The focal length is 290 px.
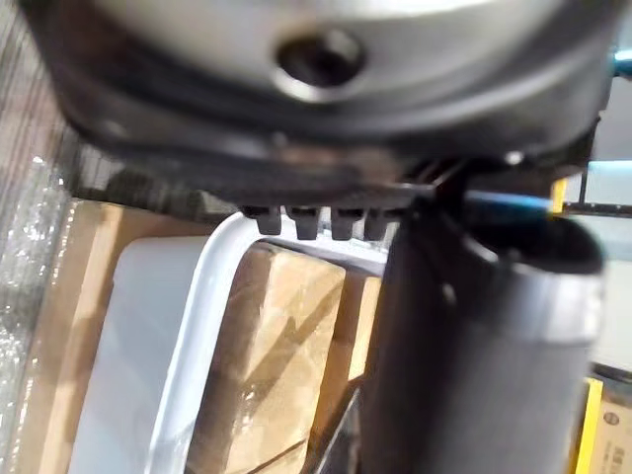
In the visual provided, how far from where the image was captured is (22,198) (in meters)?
0.530

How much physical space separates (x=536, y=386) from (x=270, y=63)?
61mm

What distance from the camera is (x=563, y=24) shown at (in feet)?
0.118

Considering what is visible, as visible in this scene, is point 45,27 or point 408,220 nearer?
point 45,27

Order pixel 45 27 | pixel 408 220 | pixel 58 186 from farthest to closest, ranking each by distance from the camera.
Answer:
pixel 58 186 > pixel 408 220 > pixel 45 27

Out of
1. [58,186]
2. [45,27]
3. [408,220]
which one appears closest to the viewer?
[45,27]

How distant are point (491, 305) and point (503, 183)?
0.077ft

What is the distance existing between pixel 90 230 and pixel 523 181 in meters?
0.561

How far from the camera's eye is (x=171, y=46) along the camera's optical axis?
0.125 ft

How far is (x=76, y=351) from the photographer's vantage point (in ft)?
1.538

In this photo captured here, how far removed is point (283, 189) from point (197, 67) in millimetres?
29

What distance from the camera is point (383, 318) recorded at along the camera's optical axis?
66 millimetres

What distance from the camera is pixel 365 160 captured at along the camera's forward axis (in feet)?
0.168

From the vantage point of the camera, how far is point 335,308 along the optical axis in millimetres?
351

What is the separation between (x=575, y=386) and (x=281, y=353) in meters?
0.278

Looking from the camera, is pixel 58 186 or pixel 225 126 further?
pixel 58 186

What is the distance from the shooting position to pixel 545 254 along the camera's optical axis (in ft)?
0.158

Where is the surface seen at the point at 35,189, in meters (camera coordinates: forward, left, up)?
(0.542, 0.547, 0.120)

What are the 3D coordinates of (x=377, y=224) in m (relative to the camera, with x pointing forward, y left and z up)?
(0.108, -0.018, 0.011)

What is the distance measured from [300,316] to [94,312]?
374mm

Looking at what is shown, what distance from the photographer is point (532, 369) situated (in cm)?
4.4

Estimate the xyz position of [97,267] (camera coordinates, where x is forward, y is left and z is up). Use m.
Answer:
(0.452, 0.355, -0.021)

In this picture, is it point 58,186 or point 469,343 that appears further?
point 58,186
